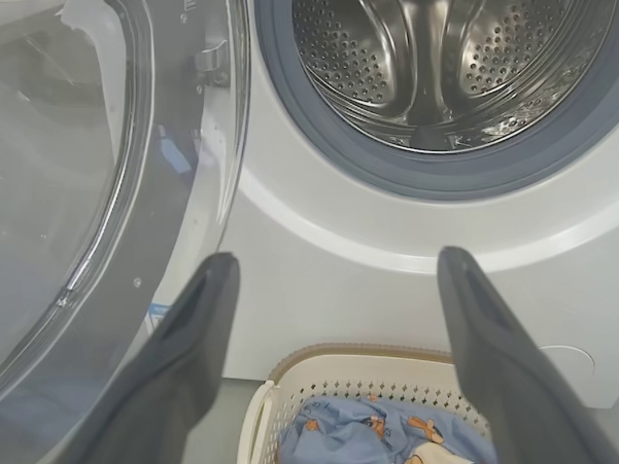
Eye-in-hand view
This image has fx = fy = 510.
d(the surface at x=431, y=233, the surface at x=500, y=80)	155mm
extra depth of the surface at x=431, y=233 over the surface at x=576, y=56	90mm
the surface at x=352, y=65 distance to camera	429mm
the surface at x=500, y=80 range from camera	430mm
